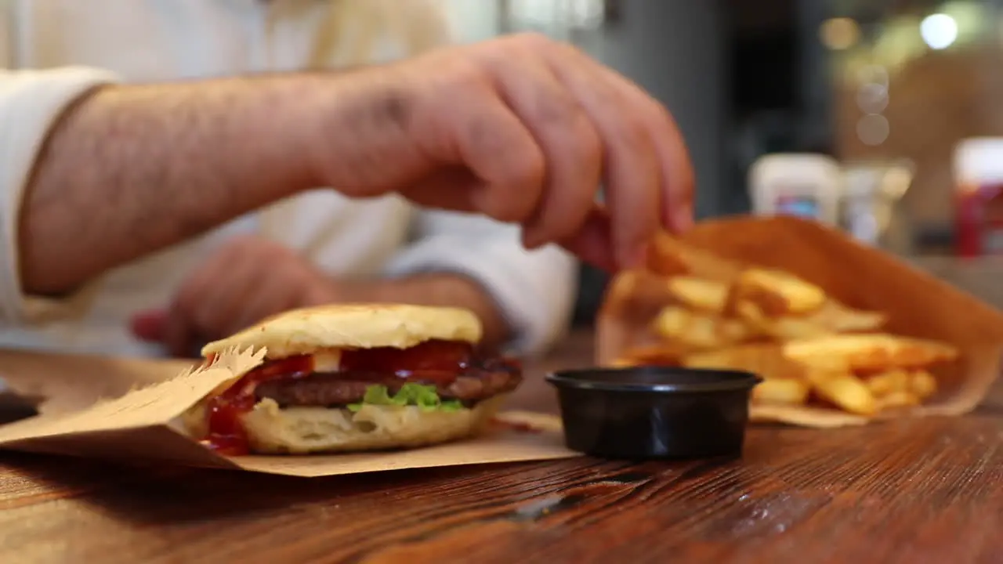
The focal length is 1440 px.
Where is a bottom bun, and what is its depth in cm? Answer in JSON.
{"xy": [350, 427], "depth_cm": 47.5}
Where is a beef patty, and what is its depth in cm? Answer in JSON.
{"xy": [359, 384], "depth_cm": 47.4}
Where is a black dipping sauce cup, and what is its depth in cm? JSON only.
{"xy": [655, 410], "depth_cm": 46.3}
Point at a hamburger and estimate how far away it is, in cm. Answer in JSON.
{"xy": [355, 382], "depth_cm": 47.5}
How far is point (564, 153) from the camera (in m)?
0.574
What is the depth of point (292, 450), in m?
0.467
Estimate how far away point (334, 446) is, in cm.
47.2
